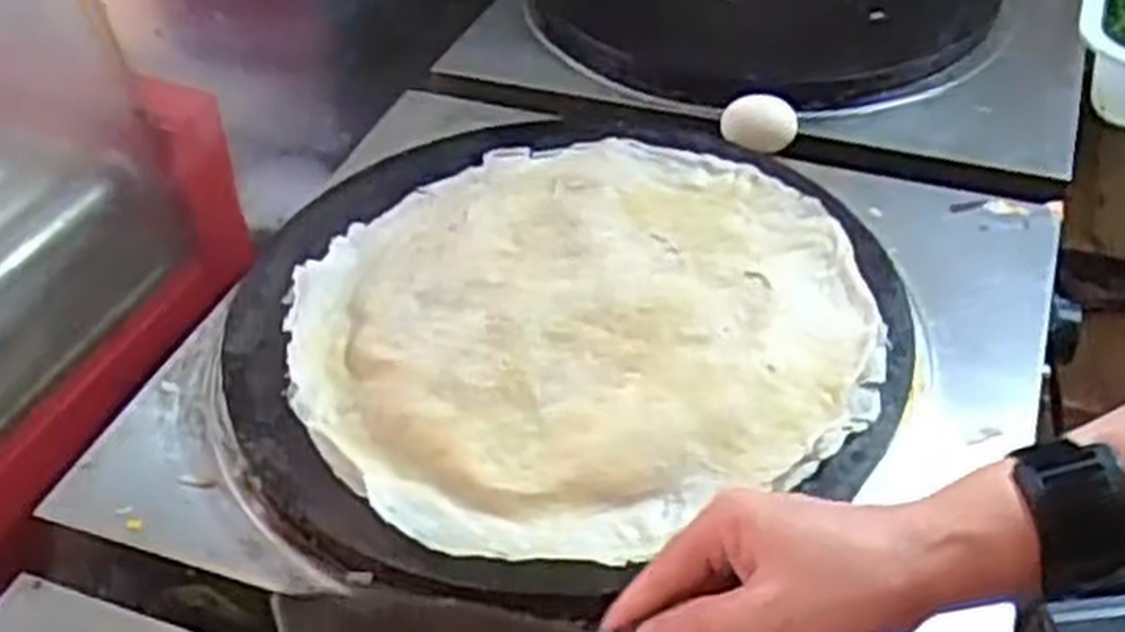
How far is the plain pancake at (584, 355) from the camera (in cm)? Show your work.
Endpoints: (282, 347), (889, 344)
True span ≈ 34.9 cm
Span in pixels = √((889 − 282)² + (347 − 344)²) = 607 px
Focal length ≈ 1160 px
Depth = focal length × true span ÷ span in pixels = 1160 × 34.9 ÷ 607 = 66.7 cm
